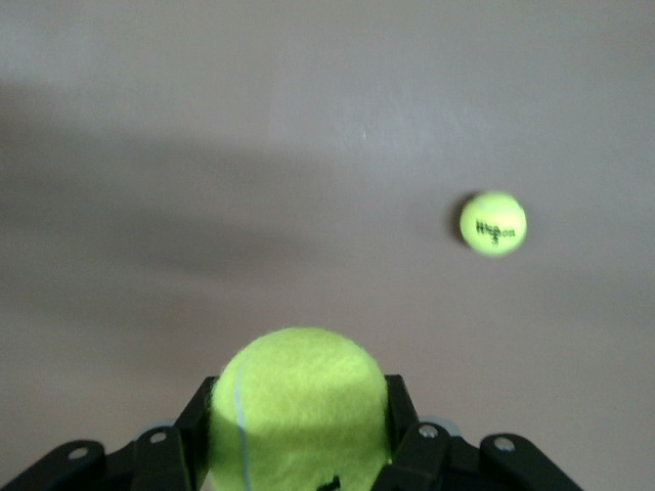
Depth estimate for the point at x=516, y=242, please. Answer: 0.425 meters
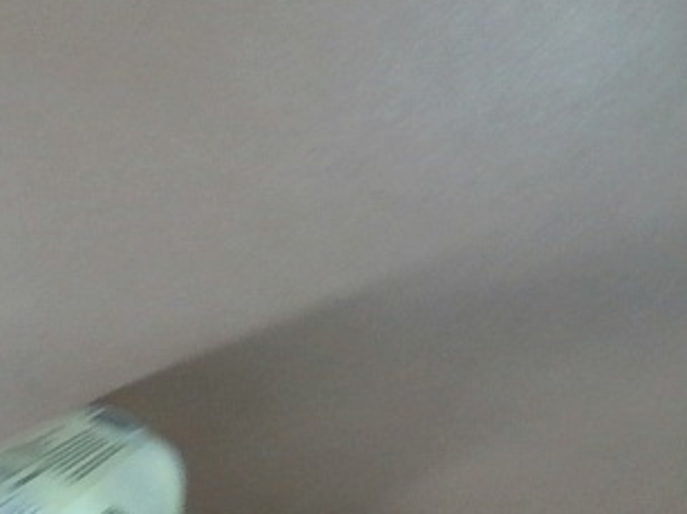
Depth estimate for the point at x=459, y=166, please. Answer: 0.349 meters
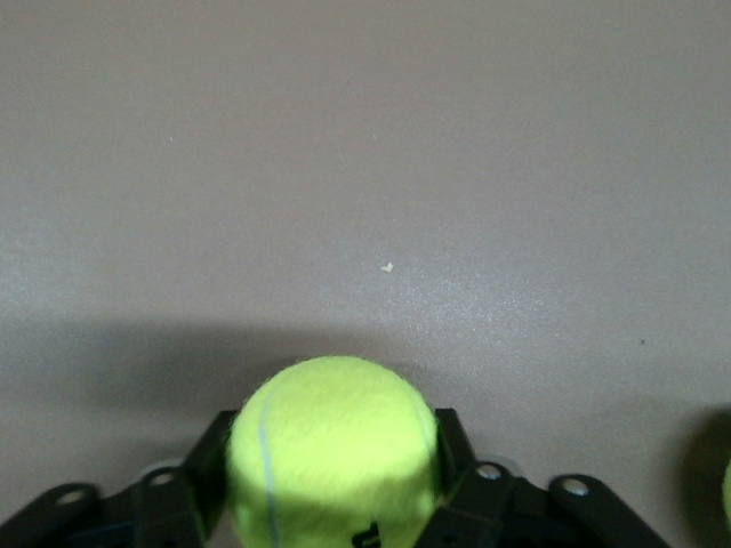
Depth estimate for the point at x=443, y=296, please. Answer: 0.179 meters
